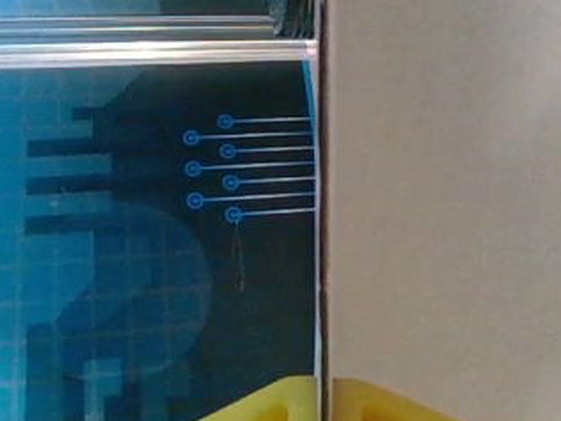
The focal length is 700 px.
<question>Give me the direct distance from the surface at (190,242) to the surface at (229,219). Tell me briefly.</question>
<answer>Just about 47 millimetres.</answer>
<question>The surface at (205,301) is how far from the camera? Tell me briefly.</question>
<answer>Approximately 710 millimetres.</answer>
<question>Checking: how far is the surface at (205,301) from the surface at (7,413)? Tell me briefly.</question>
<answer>Roughly 203 millimetres in a straight line.</answer>
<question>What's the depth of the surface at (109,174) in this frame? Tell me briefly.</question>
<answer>It's 742 millimetres away.</answer>
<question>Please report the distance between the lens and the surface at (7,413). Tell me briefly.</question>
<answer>It's roughly 655 millimetres from the lens.</answer>
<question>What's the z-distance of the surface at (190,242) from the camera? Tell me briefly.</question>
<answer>It's 728 millimetres away.</answer>
